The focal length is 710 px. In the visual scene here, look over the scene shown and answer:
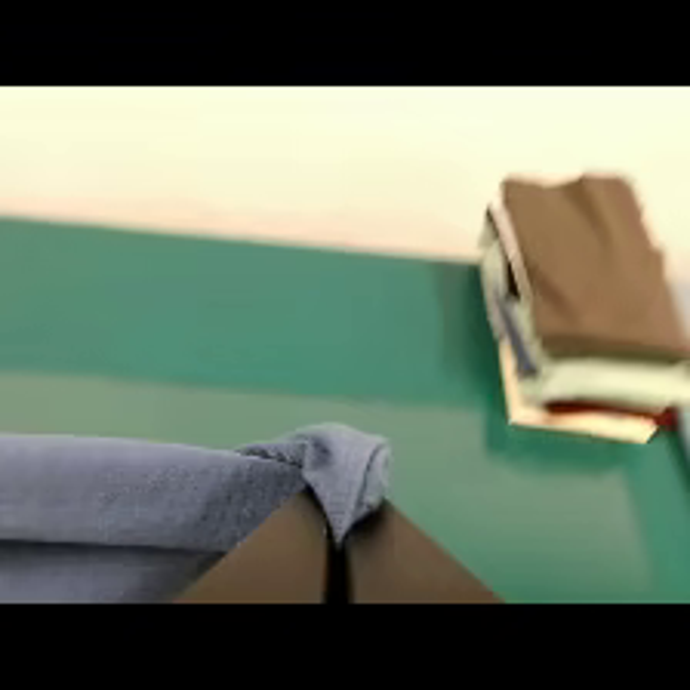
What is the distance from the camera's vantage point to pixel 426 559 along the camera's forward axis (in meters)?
0.120

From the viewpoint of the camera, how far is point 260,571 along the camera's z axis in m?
0.113

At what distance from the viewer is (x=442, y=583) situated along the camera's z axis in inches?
4.42
